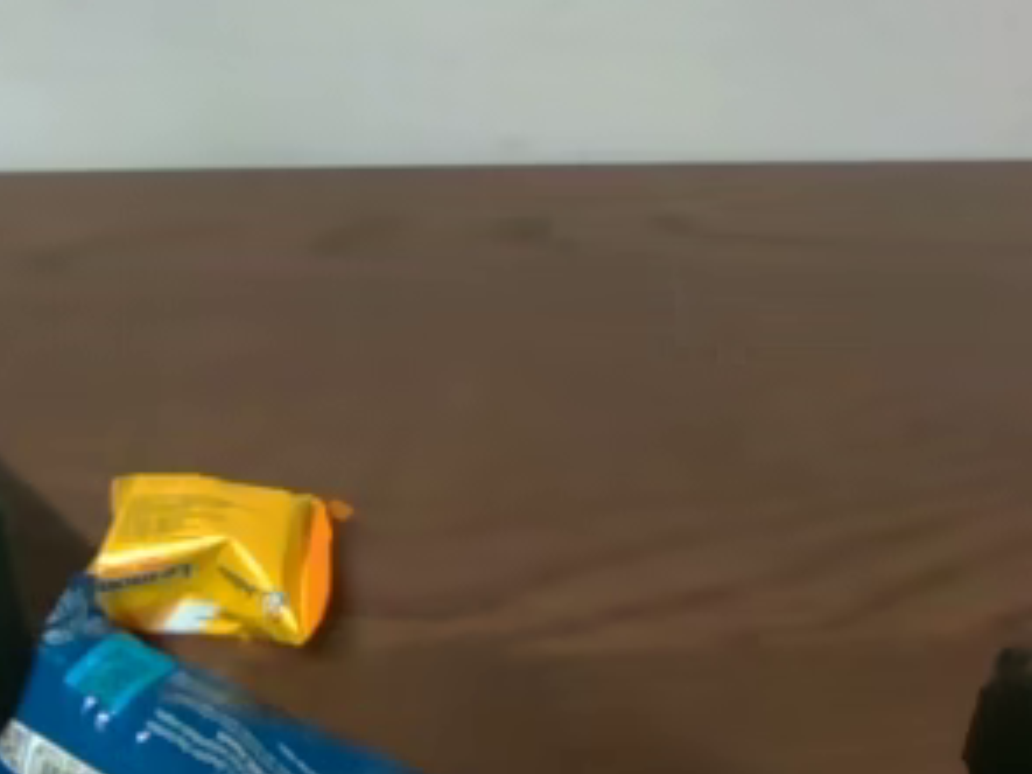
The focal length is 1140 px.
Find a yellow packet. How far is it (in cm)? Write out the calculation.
Pixel: (208, 569)
Opposite edges: (107, 541), (331, 581)
Size in the image = √((331 − 107)² + (581 − 541)²) = 228 px
Real size ≈ 6.2 cm
Depth = focal length × real size / size in the image = 1140 × 6.2 / 228 = 31.0 cm
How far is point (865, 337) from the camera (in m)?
0.459
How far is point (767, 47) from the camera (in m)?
0.593
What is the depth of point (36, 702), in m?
0.253
